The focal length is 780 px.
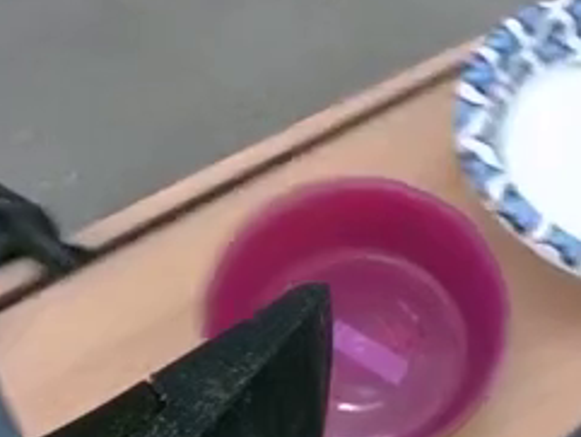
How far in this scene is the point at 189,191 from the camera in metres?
0.45

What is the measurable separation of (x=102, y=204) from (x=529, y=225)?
3.775 feet

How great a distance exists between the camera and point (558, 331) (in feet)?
1.19

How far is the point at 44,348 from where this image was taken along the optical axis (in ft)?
1.22

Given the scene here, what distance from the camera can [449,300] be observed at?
335 mm

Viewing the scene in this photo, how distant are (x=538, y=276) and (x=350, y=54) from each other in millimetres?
1220

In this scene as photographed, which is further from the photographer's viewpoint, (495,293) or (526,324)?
(526,324)

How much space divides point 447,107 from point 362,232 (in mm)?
124

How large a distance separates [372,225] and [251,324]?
9.85 inches

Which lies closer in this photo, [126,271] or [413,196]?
[413,196]

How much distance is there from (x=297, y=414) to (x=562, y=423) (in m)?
0.28

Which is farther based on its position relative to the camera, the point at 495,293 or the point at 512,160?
the point at 512,160

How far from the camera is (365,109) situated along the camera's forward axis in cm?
46.0

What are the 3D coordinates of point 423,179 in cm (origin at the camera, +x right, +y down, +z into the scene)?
(7.0, -2.0, 40.6)

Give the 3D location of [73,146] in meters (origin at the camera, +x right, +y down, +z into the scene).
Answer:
(-0.370, -0.129, 1.473)

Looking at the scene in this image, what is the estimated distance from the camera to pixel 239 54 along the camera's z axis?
5.117ft

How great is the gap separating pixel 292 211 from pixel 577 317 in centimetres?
15.1

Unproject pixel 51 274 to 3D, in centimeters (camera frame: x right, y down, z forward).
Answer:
(-11.1, 2.6, 40.9)

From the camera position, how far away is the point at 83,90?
5.035 ft

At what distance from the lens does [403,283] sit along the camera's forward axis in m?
0.34

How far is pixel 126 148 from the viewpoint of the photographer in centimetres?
146.7
